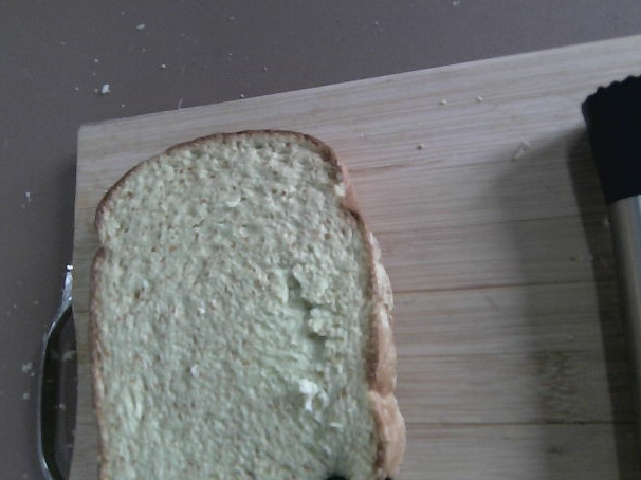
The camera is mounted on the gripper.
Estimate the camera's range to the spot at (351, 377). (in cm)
15.1 cm
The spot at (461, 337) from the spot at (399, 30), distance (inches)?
5.3 in
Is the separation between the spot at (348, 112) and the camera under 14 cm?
no
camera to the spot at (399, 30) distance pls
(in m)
0.216 m
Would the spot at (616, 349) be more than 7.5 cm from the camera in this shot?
yes
